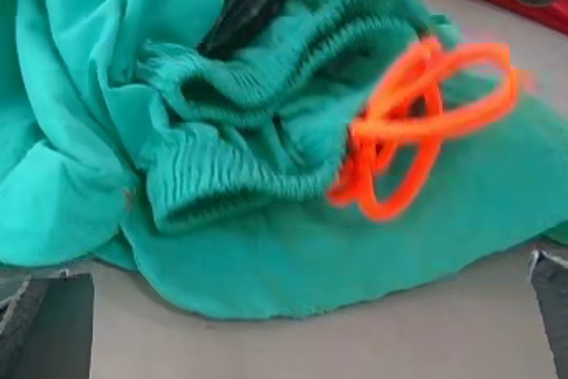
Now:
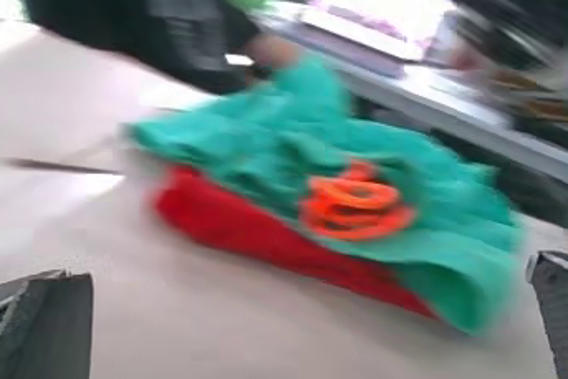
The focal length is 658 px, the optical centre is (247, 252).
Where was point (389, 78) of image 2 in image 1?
out of view
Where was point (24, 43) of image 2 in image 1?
out of view
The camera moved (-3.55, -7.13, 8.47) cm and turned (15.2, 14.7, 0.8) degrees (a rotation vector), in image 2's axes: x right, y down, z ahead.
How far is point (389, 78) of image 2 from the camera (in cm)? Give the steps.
Match in image 1: out of view, so can't triangulate
Depth by eye ≈ 100.4 cm
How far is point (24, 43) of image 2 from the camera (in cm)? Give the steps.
Match in image 1: out of view, so can't triangulate
Depth by eye ≈ 68.6 cm
